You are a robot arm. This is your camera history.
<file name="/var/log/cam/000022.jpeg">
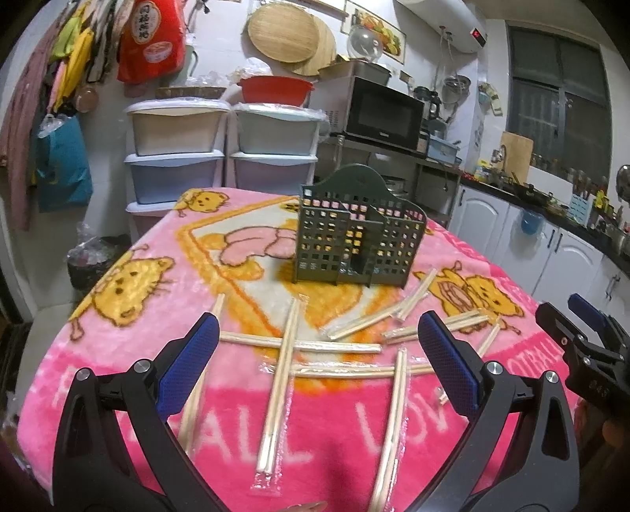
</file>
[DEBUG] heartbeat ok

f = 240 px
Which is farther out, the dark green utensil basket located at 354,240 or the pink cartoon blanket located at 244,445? the dark green utensil basket
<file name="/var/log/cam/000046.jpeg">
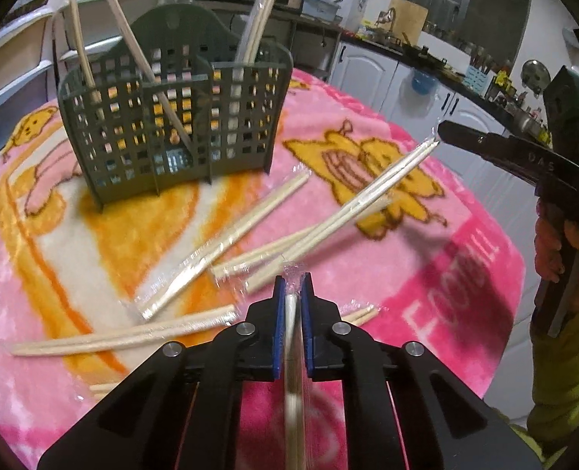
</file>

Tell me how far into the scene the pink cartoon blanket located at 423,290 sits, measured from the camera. 173mm
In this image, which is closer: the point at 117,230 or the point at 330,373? the point at 330,373
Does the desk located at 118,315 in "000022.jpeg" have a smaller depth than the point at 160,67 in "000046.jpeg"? no
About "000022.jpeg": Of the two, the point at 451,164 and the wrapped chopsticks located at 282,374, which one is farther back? the point at 451,164
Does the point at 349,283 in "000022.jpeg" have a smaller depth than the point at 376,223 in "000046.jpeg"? no
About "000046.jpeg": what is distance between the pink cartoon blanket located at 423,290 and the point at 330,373 147mm
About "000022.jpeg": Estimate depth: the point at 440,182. 1656mm
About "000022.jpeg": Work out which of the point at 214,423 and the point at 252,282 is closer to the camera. the point at 214,423
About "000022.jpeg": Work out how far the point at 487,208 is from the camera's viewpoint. 1379mm
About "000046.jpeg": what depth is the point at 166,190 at 185mm
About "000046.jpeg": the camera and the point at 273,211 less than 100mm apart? no
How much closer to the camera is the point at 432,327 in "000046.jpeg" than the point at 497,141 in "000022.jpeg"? 1428mm
